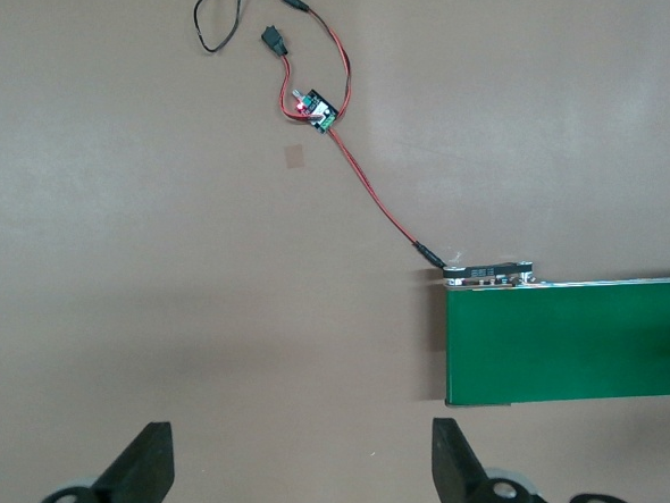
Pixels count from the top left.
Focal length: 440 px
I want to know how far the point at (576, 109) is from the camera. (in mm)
587 mm
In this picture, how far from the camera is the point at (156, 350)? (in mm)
616 mm
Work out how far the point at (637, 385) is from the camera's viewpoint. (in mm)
548 mm
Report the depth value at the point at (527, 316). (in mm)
544 mm
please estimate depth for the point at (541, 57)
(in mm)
580 mm
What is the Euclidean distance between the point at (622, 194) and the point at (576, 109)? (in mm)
133 mm
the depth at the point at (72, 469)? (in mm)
632 mm
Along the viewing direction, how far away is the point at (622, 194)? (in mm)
599 mm
